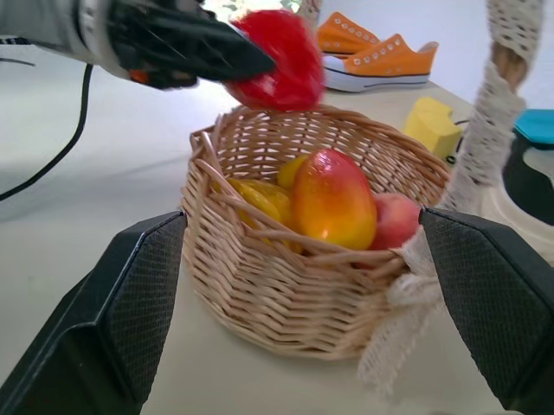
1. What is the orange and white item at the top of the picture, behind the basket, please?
It is a pair of orange sneakers with white soles.
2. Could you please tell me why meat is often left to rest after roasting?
Resting helps the meat keep its juices when it is cut.
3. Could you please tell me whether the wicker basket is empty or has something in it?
The wicker basket has several pieces of fruit in it.
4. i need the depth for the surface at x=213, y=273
8.7 inches
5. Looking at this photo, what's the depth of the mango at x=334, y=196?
9.0 inches
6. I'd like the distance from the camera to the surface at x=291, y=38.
8.0 inches
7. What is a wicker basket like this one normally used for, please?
Holding or carrying things
